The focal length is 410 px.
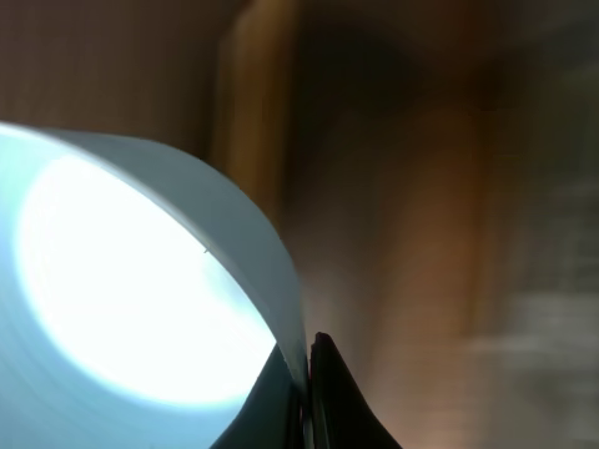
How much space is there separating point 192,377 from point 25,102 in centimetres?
20.0

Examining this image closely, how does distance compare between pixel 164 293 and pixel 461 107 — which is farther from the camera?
pixel 461 107

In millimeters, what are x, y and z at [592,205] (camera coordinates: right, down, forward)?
(149, -10, 206)

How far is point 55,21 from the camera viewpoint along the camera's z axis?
22.9 cm

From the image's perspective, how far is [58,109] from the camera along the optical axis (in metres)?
0.231

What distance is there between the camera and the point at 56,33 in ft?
0.751

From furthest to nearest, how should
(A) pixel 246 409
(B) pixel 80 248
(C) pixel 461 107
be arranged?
(C) pixel 461 107 → (B) pixel 80 248 → (A) pixel 246 409

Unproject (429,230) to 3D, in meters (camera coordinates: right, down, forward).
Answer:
(0.069, 0.003, 0.214)

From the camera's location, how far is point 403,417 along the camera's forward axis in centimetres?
22.0

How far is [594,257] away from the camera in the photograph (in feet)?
0.677

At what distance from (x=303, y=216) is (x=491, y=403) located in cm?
14.0

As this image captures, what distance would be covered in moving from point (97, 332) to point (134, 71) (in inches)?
6.11

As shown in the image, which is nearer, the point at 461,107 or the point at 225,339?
the point at 225,339

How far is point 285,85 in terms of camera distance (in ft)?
0.715

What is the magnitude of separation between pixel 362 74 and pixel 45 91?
7.14 inches

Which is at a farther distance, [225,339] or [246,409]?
[225,339]

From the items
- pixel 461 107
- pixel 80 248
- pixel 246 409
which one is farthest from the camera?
pixel 461 107

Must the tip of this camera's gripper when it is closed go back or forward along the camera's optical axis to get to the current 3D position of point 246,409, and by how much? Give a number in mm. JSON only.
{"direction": "back", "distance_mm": 30}

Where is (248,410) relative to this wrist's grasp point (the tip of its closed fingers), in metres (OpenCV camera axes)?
(-0.007, -0.005, -0.030)

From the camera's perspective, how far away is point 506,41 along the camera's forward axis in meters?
0.208

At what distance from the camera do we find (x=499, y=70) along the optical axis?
0.683 feet

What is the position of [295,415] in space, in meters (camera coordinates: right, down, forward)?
(-0.001, 0.032, 0.068)

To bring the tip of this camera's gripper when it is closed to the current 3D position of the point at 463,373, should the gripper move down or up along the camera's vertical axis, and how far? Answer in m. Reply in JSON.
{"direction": "down", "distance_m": 0.045}

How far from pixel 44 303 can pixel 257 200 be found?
0.378ft

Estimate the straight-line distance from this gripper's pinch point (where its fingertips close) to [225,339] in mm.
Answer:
41

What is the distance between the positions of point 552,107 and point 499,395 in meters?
0.152

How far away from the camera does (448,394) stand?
21.7 cm
